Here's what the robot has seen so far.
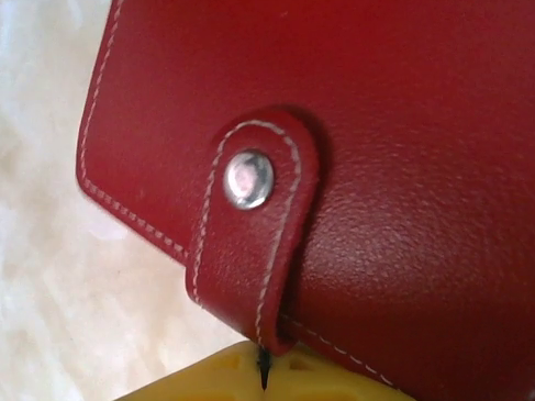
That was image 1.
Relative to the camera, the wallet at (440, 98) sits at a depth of 6.1 centimeters.
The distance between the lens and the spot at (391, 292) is 6.7 centimeters.
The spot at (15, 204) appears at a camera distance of 14.5 centimeters.
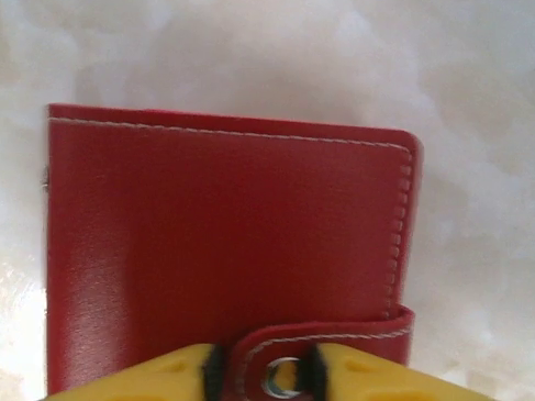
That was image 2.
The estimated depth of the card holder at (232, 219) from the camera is 8.5 centimeters.
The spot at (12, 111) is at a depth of 9.8 centimeters.
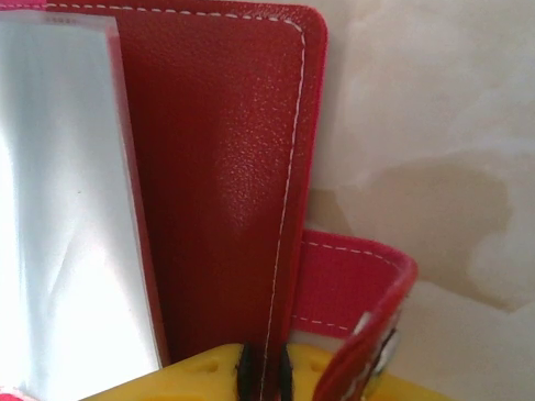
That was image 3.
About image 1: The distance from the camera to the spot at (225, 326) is 10.3 centimeters.
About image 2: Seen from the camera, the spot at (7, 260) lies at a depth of 10.3 centimeters.
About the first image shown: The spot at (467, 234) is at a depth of 6.2 centimeters.
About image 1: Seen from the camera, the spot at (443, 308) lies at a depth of 6.4 centimeters.
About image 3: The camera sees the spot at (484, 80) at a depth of 7.5 centimeters.
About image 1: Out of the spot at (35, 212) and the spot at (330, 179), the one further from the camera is the spot at (35, 212).
